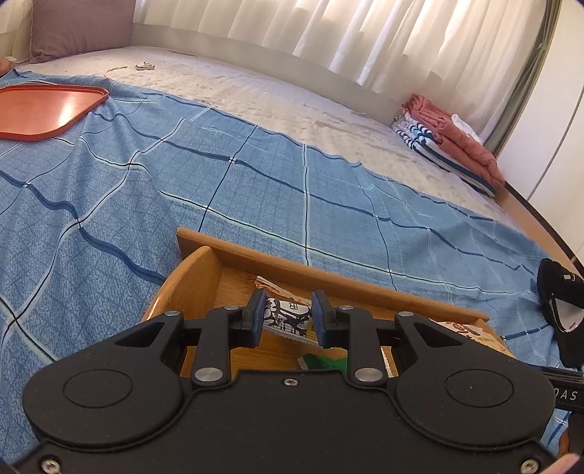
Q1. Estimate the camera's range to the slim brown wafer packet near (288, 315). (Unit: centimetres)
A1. 13.8 cm

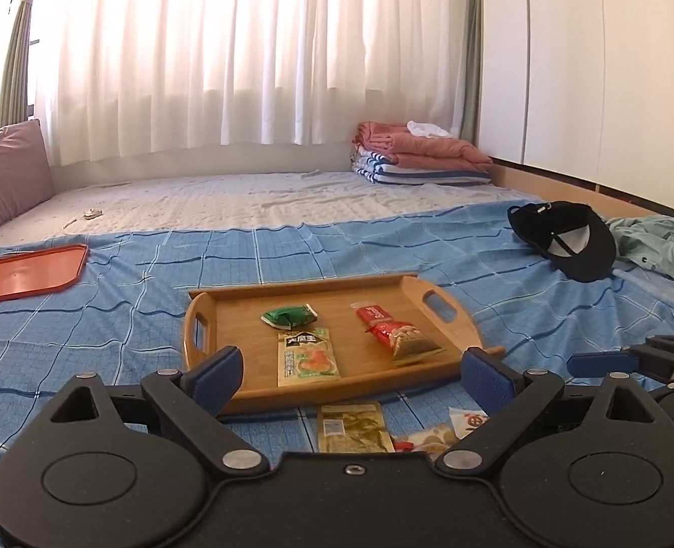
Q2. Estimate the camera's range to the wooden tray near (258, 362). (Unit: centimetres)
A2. 42.1 cm

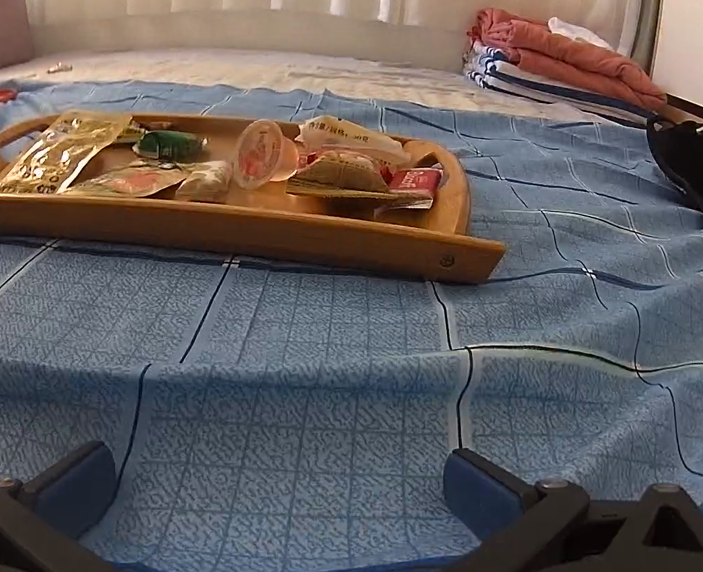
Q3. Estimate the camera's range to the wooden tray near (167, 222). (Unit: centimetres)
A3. 26.1 cm

